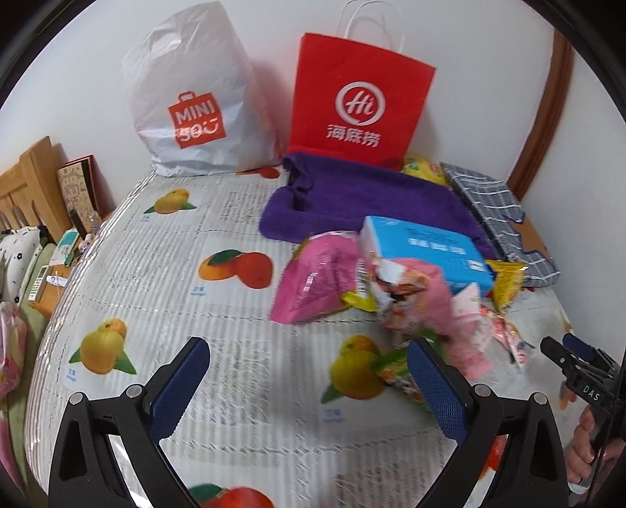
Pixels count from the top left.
less depth (the surface at (x=204, y=116) vs the surface at (x=312, y=361)) = The surface at (x=312, y=361)
d(the surface at (x=155, y=211), the surface at (x=389, y=284)) = 33 cm
the surface at (x=389, y=284) camera depth = 16 cm
closest to lens, the surface at (x=476, y=200) or the surface at (x=461, y=384) = The surface at (x=461, y=384)
point-to-point distance the surface at (x=204, y=116)–the surface at (x=461, y=384) = 44 cm
range the surface at (x=200, y=118) to the surface at (x=312, y=361) = 39 cm
distance from camera to the surface at (x=155, y=211) = 30 cm
